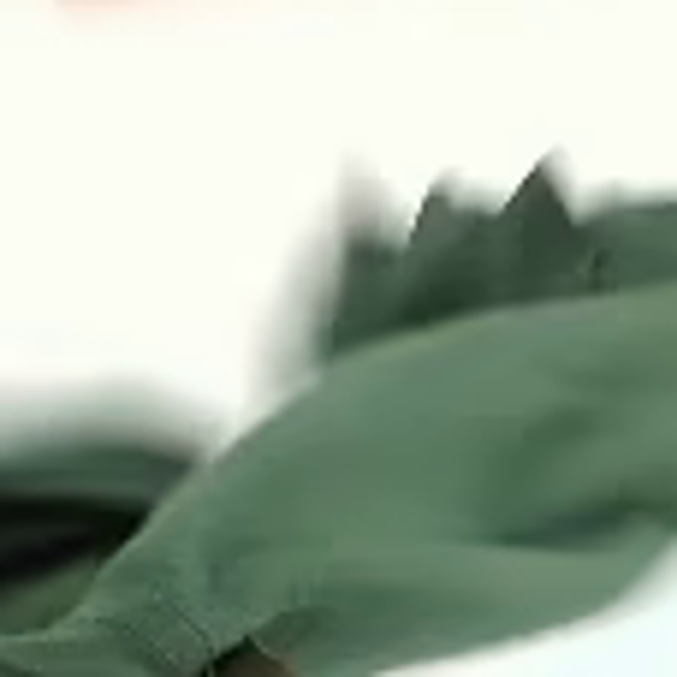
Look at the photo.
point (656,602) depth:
84 cm
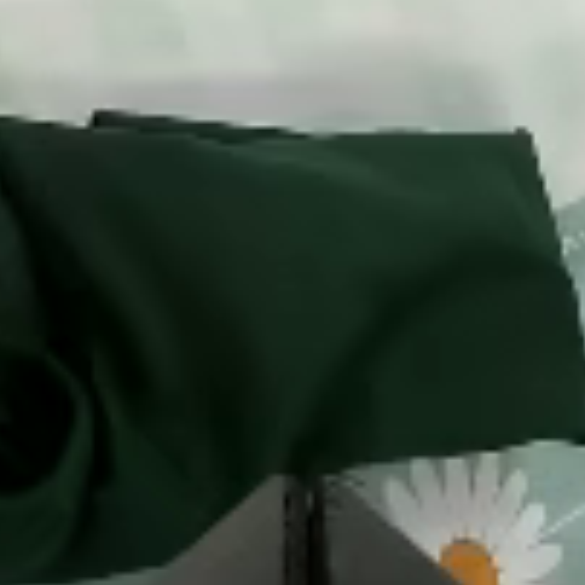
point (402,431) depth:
52 cm
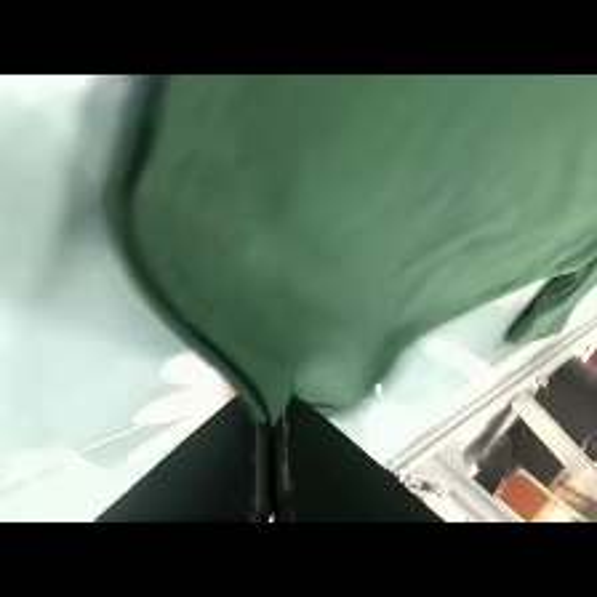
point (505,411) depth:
64 cm
